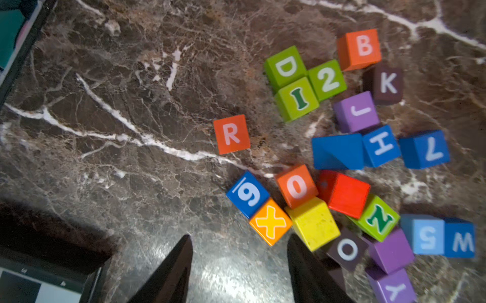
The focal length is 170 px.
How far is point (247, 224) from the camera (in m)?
0.168
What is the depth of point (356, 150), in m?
0.146
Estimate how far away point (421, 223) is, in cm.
15.7
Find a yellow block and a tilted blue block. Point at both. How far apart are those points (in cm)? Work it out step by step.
Yellow block: at (312, 223), depth ≈ 14.0 cm
Tilted blue block: at (338, 152), depth ≈ 15.5 cm
Difference in the image plane ≈ 6.2 cm
Depth difference = 15.5 - 14.0 = 1.5 cm
Straight-line distance = √(difference in the image plane² + depth difference²) = √(6.2² + 1.5²) = 6.4 cm
